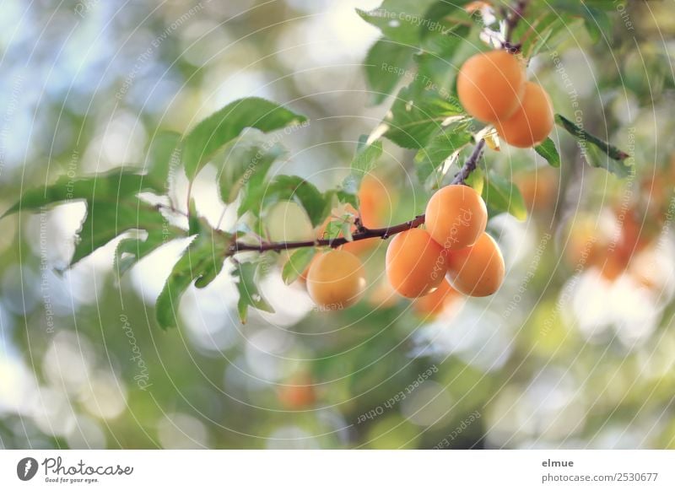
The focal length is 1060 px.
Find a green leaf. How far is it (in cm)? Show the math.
Location: (233, 128)
Edge pixels: (183, 152), (284, 107)
Apparent span = √((284 − 183)² + (152 − 107)²) = 111 px
Actual span ≈ 4.7 cm
Depth = focal length × actual span ÷ apparent span = 1060 × 4.7 ÷ 111 = 44.9 cm
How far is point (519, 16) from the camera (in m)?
0.424
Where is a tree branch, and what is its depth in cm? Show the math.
Location: (362, 230)
Edge pixels: (228, 253), (481, 154)
Apparent span = √((481 − 228)² + (253 − 154)²) = 272 px
Actual span ≈ 11.5 cm
Depth = focal length × actual span ÷ apparent span = 1060 × 11.5 ÷ 272 = 44.8 cm
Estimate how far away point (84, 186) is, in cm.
44.2
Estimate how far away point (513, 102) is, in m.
0.401
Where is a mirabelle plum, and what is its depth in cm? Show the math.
Location: (491, 85)
Edge pixels: (477, 119), (504, 51)
Apparent span = √((504 − 477)² + (119 − 51)²) = 73 px
Actual span ≈ 2.8 cm
Depth = focal length × actual span ÷ apparent span = 1060 × 2.8 ÷ 73 = 40.7 cm
